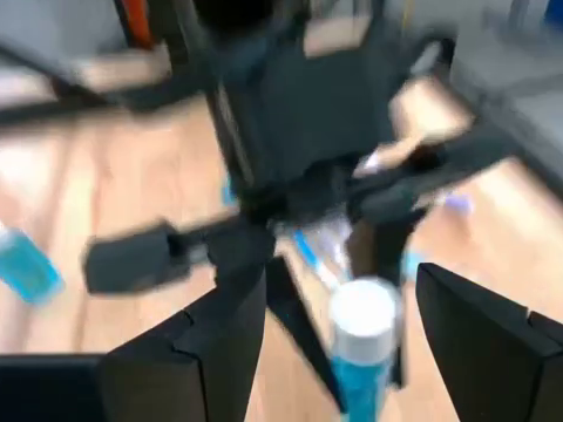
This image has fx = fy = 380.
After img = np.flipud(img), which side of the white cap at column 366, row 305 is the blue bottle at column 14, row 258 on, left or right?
left
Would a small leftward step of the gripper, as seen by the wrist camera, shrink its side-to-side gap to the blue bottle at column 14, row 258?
yes
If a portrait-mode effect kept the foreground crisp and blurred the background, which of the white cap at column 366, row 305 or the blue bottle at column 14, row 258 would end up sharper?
the white cap
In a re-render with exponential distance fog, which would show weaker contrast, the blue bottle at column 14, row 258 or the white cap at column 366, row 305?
the blue bottle
